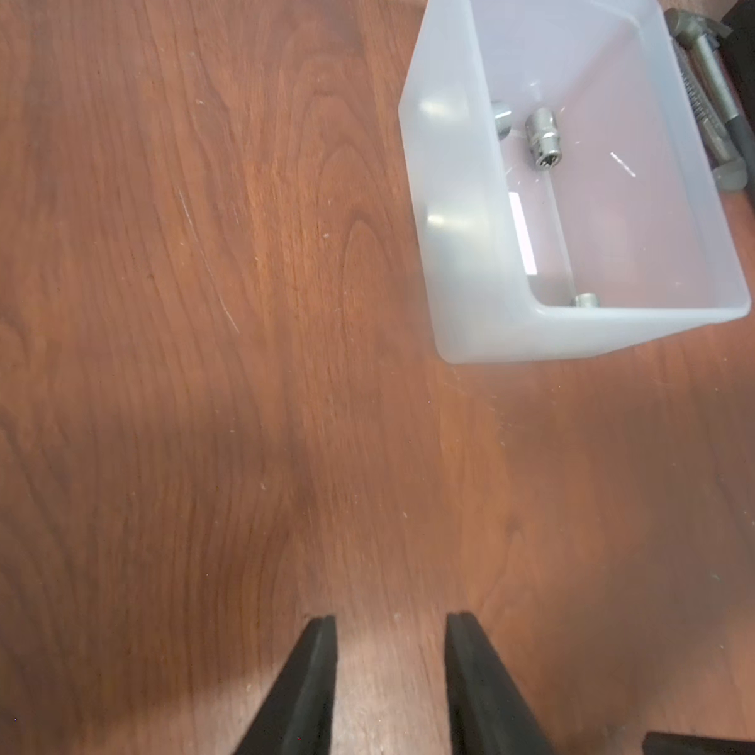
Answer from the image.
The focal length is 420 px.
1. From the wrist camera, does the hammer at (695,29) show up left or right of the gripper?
Right.
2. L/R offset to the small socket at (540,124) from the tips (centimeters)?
Right 8 centimeters.
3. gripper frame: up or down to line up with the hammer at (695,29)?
Up.
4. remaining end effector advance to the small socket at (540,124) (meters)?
0.21 meters.
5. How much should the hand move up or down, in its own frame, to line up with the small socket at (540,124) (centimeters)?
Up 10 centimeters.
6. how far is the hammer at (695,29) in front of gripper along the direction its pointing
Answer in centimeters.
34 centimeters.
